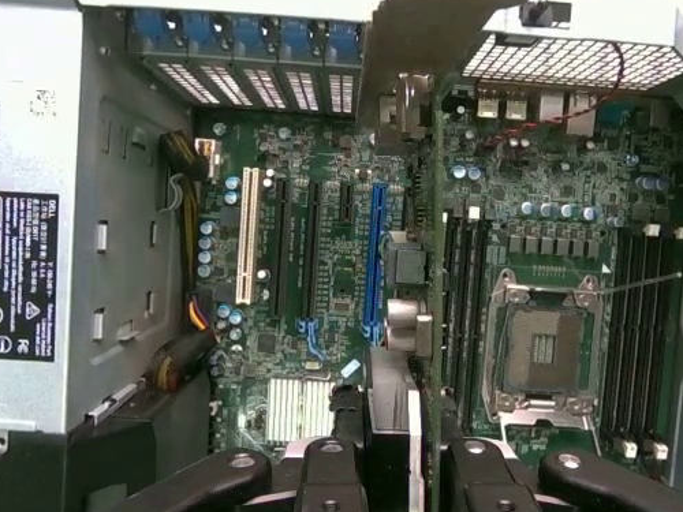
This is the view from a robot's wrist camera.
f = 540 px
> Work out which of the point at [506, 320] and the point at [112, 296] is closer to the camera.
A) the point at [506, 320]
B) the point at [112, 296]
B)
> I wonder if the point at [25, 348] is further away from the camera than the point at [310, 271].
A) Yes
B) No
B)
> What's the depth to the point at [461, 363]?
A) 18 centimetres
B) 35 centimetres
B)
> Tell me the distance between the point at [310, 271] and the point at [25, 348].
A) 17 centimetres
B) 12 centimetres
A)
